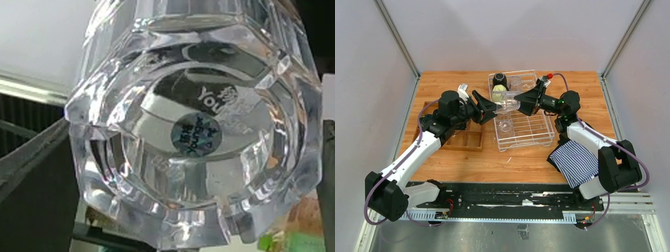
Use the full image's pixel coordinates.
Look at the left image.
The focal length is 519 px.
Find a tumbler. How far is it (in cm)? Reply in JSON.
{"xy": [194, 108], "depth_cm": 12.9}
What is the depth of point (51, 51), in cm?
92.8
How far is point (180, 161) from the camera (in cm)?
13.6
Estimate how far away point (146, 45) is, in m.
0.121
